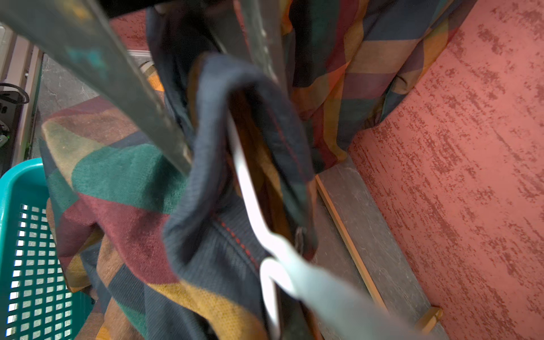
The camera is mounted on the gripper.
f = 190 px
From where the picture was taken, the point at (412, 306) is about 434 millimeters away.
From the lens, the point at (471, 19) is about 326 millimeters away.
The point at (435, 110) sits 391 millimeters from the camera.
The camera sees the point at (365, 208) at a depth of 517 millimeters.
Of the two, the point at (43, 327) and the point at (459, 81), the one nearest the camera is the point at (43, 327).
